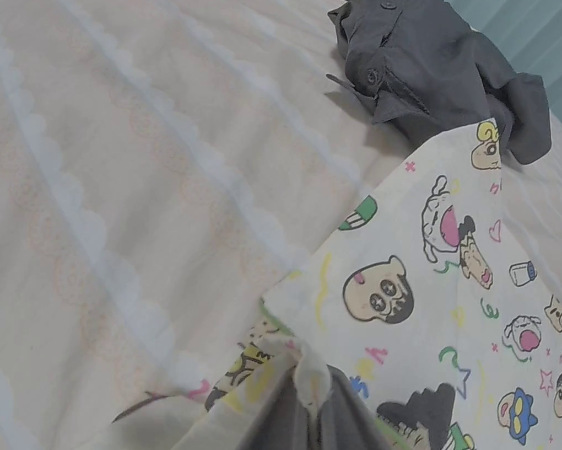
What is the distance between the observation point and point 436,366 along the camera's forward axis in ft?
0.435

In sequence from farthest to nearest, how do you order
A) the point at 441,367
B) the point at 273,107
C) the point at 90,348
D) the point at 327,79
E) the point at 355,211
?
the point at 327,79 > the point at 273,107 > the point at 355,211 > the point at 441,367 > the point at 90,348

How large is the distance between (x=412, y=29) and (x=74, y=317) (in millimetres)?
289

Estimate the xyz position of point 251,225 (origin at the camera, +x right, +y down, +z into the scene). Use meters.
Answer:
(-0.016, 0.000, 0.155)

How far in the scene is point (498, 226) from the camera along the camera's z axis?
8.66 inches

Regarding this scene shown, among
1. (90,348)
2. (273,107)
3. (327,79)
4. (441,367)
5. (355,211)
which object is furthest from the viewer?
(327,79)

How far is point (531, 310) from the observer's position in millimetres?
196

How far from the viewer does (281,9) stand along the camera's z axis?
29.2 cm

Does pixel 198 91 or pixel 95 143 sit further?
pixel 198 91

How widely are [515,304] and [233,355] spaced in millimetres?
236

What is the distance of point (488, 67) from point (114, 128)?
0.320 metres

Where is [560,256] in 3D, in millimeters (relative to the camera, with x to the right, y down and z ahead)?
(355, 42, 263)

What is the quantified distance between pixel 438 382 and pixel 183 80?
251 mm

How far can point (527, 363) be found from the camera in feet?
0.548

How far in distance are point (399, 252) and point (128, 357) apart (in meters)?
0.155

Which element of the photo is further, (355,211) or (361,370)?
(355,211)

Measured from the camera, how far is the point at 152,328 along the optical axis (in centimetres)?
11.7

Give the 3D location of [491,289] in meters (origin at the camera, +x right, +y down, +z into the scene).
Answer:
(0.172, 0.054, 0.194)

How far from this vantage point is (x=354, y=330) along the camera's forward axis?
13.7 centimetres

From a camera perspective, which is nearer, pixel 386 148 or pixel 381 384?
pixel 381 384

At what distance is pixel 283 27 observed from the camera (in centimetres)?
27.0

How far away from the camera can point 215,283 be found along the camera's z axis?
0.135 meters

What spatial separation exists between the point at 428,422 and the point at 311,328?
0.257ft
